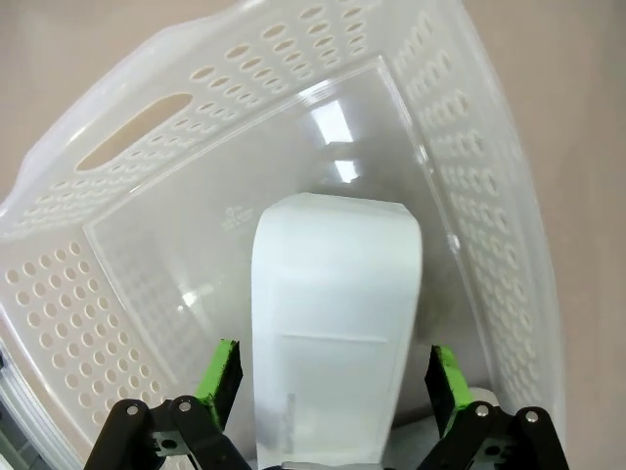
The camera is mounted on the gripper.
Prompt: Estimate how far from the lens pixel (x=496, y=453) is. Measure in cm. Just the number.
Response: 8.3

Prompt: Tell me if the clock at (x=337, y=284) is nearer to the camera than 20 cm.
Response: Yes.

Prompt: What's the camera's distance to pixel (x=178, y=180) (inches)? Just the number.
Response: 6.6

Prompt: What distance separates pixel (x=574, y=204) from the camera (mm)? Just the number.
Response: 149

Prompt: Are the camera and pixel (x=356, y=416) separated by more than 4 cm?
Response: Yes.

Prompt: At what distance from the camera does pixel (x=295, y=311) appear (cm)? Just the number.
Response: 9.2

